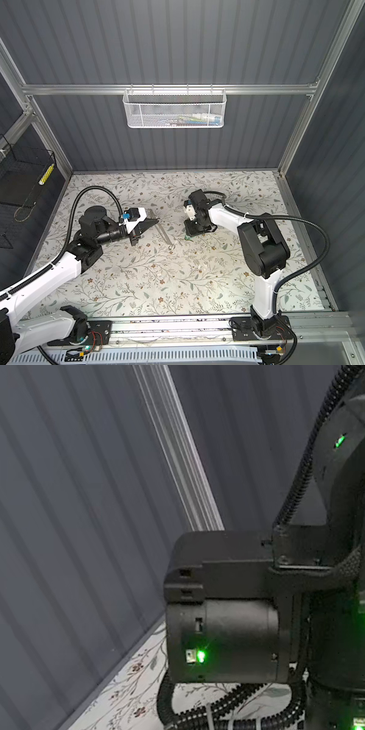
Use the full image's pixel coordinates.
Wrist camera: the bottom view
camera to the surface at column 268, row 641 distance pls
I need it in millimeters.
It's 230 millimeters away.
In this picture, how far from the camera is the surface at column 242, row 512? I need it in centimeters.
Its depth is about 86.9 centimeters.
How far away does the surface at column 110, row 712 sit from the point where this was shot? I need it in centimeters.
Close to 61.9 centimeters.
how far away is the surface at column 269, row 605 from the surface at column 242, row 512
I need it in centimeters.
They're about 64.3 centimeters apart.
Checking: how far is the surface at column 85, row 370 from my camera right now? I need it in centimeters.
About 75.3 centimeters.
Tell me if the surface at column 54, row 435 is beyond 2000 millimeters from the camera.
no
